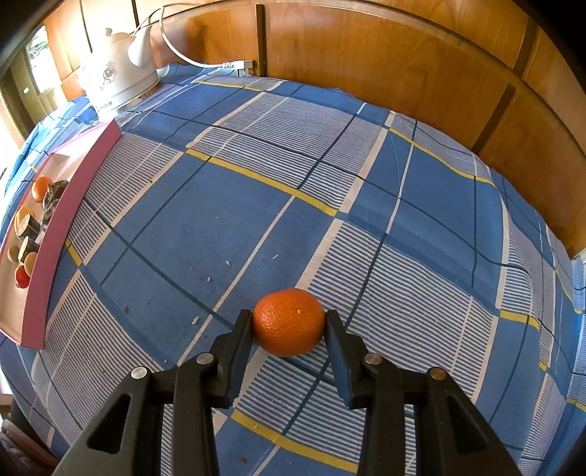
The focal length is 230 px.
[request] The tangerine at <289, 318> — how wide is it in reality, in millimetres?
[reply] Approx. 36 millimetres.
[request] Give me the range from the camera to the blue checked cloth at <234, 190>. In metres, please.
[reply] Approx. 0.175 metres.
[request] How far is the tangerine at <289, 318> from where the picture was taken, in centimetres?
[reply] Approx. 10.3 centimetres.
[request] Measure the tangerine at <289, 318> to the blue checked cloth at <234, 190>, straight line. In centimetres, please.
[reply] Approx. 11.8 centimetres.
